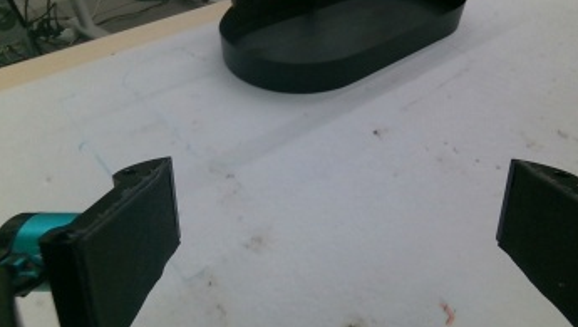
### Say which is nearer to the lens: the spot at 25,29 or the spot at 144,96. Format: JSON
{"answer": "spot at 144,96"}

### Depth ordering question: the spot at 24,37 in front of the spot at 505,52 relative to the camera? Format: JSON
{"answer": false}

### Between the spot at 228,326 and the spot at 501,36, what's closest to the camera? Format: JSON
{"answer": "spot at 228,326"}

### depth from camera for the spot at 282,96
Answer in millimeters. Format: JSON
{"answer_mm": 312}

